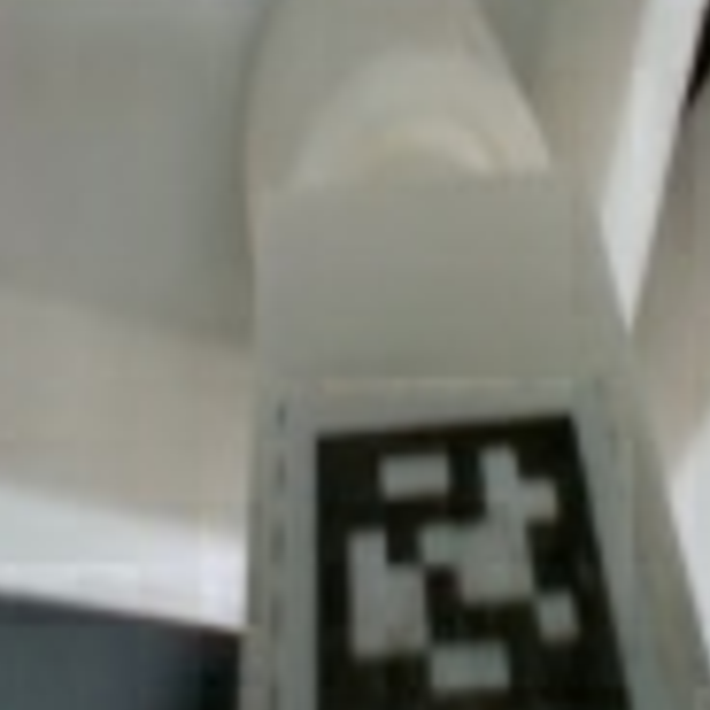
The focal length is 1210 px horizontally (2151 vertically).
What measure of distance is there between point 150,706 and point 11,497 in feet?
0.135

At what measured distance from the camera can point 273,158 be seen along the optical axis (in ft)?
0.482

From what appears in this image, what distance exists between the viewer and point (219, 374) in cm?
15.6

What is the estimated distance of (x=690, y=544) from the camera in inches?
5.75

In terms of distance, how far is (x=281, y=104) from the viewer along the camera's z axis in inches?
5.78

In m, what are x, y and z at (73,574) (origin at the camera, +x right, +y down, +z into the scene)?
(-0.032, 0.014, 0.141)

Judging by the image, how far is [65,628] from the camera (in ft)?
0.551

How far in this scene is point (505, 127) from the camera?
14.3 centimetres

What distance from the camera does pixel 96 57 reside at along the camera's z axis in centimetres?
14.5

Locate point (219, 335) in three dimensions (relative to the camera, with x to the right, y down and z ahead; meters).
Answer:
(-0.017, -0.001, 0.158)

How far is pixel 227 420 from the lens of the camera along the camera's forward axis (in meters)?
0.153

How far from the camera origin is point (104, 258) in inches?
5.99

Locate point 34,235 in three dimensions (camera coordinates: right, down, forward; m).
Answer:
(-0.039, -0.008, 0.150)
